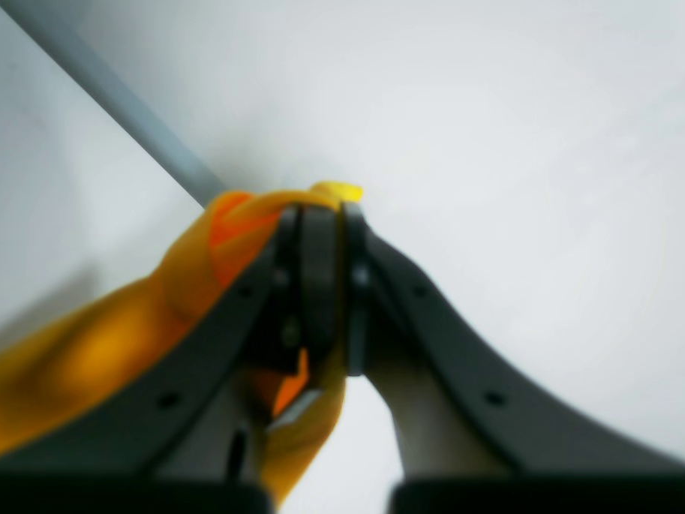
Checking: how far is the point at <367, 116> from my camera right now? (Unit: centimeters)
51
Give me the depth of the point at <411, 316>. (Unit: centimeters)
8
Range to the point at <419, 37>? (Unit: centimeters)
45
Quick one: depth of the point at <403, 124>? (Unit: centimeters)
50
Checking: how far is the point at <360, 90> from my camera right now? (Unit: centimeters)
50
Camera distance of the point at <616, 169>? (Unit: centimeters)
46
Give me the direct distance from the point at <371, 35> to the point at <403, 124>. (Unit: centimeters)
11
